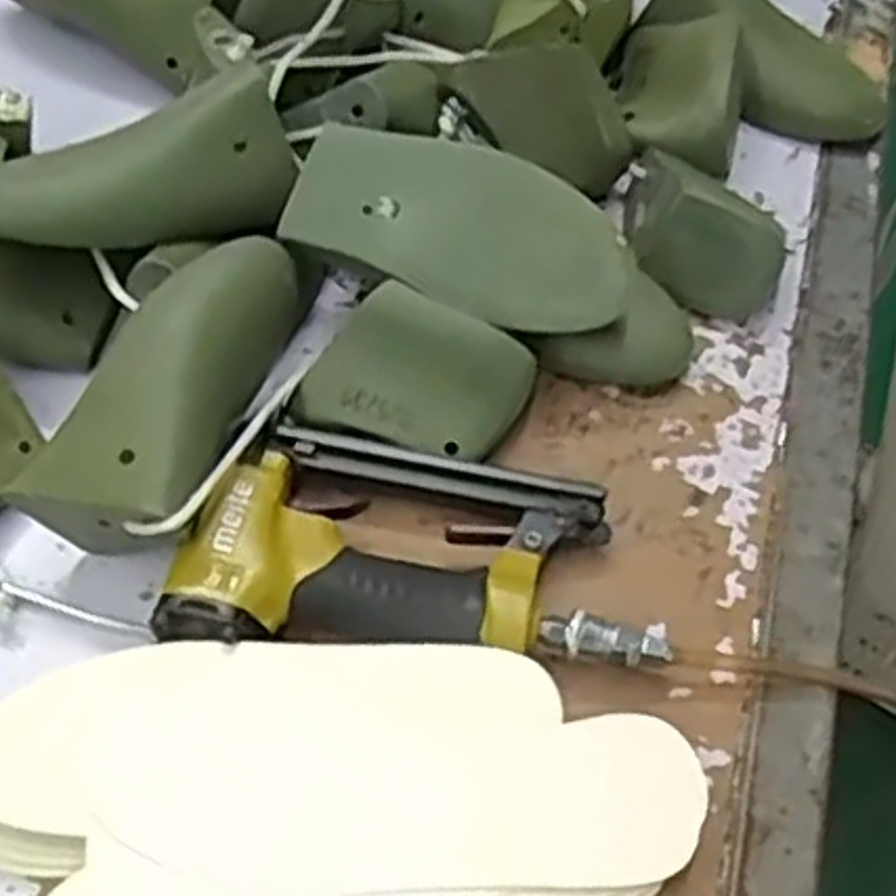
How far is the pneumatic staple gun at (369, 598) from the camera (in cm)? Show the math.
Edges: (152, 620), (673, 650)
True size ≈ 25.3 cm
Size in pixels = √((673 − 152)² + (650 − 620)²) = 522 px
Focal length ≈ 1230 px
Depth = focal length × true size ÷ size in pixels = 1230 × 25.3 ÷ 522 = 59.6 cm
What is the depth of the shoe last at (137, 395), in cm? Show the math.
Edges: (275, 239), (64, 540)
True size ≈ 17.5 cm
Size in pixels = √((275 − 64)² + (540 − 239)²) = 368 px
Depth = focal length × true size ÷ size in pixels = 1230 × 17.5 ÷ 368 = 58.5 cm
